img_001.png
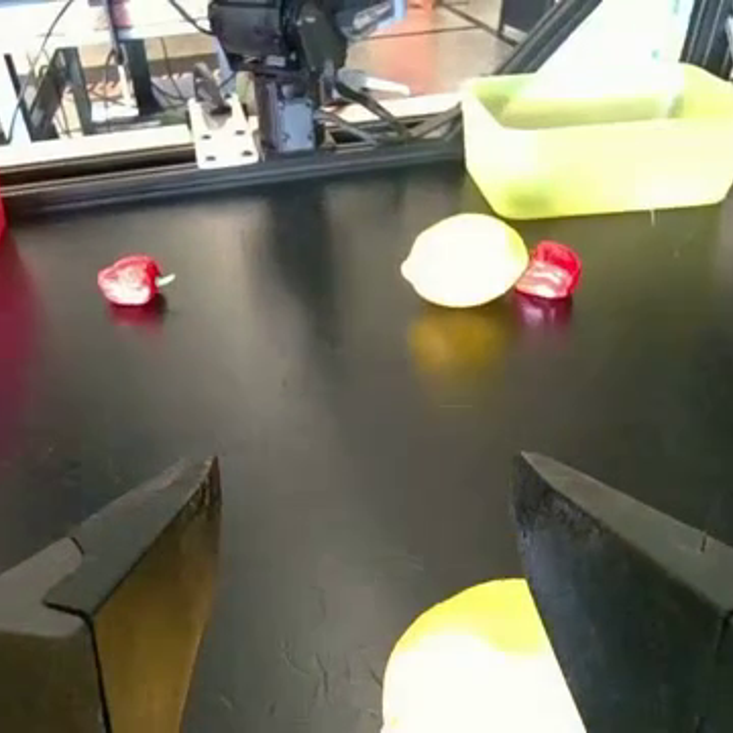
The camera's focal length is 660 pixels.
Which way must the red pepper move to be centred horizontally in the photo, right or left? Right
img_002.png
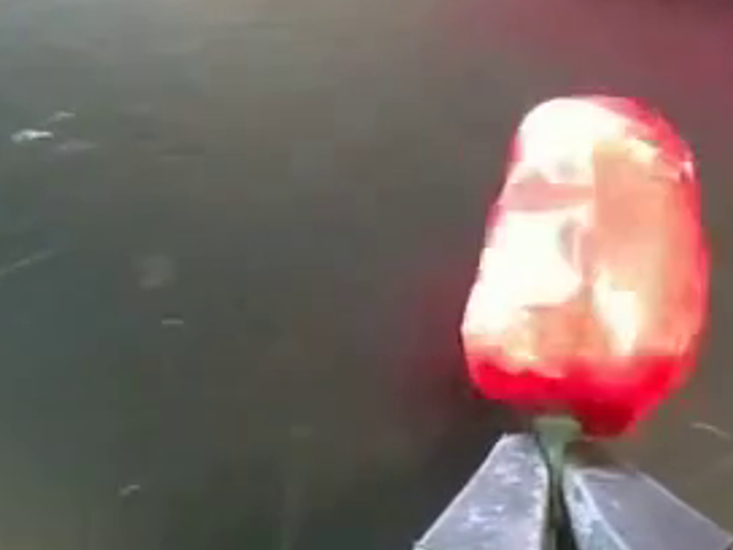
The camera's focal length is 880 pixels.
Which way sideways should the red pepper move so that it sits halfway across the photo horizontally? Left
